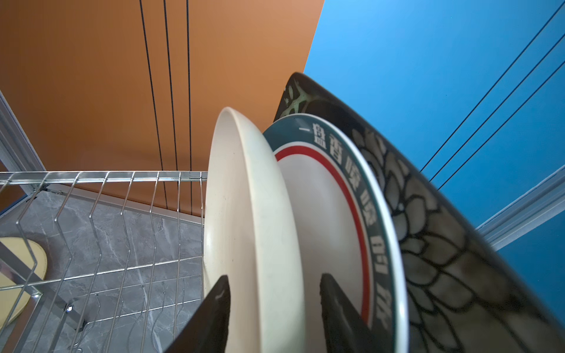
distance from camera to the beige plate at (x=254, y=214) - 6.8 centimetres
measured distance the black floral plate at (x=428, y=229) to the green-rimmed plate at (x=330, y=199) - 5.0 centimetres
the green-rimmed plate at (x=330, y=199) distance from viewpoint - 11.8 centimetres
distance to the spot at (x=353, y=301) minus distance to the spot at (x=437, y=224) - 2.5 centimetres
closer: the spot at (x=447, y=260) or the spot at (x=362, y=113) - the spot at (x=447, y=260)
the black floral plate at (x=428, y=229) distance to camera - 7.6 centimetres
